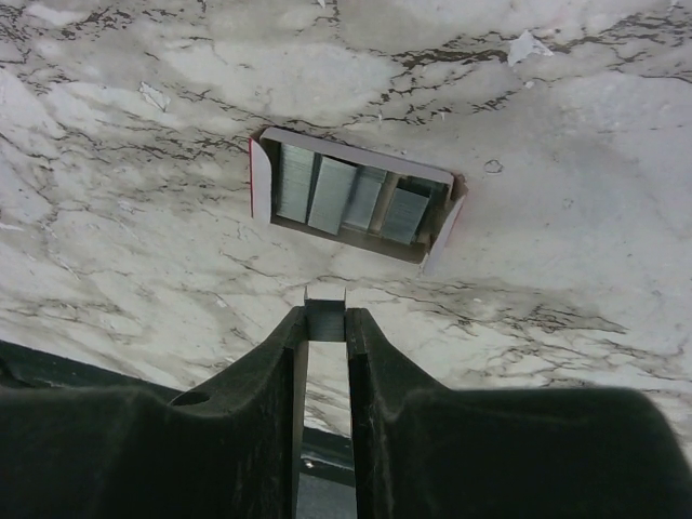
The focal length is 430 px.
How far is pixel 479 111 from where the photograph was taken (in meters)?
0.127

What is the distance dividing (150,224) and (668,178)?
0.208 meters

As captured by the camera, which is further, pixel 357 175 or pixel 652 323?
pixel 652 323

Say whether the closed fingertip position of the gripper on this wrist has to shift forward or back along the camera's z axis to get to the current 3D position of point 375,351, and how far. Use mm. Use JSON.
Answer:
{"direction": "back", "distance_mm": 49}

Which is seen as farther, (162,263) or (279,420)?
(162,263)

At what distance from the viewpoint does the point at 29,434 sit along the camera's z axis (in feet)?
0.104

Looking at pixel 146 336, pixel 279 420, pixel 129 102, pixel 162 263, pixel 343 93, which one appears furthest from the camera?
pixel 146 336

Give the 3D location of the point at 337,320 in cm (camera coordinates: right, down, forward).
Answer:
(-0.3, 2.0, 14.2)

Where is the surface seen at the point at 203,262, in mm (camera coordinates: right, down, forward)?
(-74, 0, 217)

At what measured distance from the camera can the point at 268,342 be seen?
0.108 meters

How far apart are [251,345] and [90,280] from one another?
0.351ft

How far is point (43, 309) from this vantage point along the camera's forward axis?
1.016 feet

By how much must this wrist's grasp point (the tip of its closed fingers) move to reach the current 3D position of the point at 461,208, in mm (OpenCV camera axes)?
(48, -37, 4)

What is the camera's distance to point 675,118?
11.5 cm

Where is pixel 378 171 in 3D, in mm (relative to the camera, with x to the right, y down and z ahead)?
(10, -30, 142)

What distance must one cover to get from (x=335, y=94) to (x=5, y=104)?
0.141 meters

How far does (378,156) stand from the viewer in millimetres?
145

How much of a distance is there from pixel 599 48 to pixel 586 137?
26 millimetres

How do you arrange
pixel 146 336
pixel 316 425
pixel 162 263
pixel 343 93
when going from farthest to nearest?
1. pixel 316 425
2. pixel 146 336
3. pixel 162 263
4. pixel 343 93

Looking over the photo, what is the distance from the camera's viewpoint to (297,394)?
4.21 inches

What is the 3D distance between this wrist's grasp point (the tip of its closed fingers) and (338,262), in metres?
0.046

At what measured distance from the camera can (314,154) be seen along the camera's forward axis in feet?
0.474

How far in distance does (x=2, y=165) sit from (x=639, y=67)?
0.845 feet

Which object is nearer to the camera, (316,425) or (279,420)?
(279,420)

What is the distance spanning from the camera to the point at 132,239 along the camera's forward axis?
218 mm

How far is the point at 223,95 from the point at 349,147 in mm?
47

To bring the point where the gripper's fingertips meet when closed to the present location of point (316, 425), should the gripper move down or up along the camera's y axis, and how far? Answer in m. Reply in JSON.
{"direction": "down", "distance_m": 0.114}
